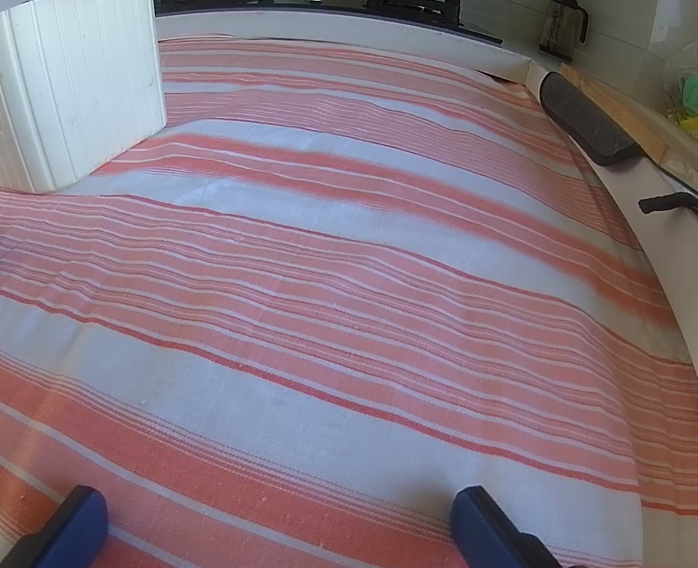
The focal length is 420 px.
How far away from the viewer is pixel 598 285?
0.196 meters

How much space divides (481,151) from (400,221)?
0.139 meters

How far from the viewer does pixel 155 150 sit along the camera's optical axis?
243 millimetres

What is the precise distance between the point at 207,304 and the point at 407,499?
0.097m

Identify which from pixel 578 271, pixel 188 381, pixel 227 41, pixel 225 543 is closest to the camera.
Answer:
pixel 225 543

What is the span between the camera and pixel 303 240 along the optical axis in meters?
0.182

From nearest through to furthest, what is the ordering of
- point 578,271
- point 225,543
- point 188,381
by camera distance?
1. point 225,543
2. point 188,381
3. point 578,271

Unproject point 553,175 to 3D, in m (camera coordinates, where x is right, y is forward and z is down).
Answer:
(0.162, 0.296, -0.091)

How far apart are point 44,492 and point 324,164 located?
8.36 inches

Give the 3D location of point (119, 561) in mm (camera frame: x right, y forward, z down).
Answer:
(-58, 78, 70)

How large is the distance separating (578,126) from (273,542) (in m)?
0.406

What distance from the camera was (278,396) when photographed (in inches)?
4.85

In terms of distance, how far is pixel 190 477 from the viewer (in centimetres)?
10.0

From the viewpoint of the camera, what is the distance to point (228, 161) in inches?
9.18

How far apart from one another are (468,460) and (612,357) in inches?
3.74

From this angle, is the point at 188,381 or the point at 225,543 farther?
the point at 188,381

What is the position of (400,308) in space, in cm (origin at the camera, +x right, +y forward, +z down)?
(2.0, 15.8, 0.9)

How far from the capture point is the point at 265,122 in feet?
0.916

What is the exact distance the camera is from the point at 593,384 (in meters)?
0.145

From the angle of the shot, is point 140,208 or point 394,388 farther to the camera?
point 140,208

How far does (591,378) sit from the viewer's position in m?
0.147

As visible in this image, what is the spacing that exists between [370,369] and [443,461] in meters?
0.039

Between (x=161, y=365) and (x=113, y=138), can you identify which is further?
(x=113, y=138)
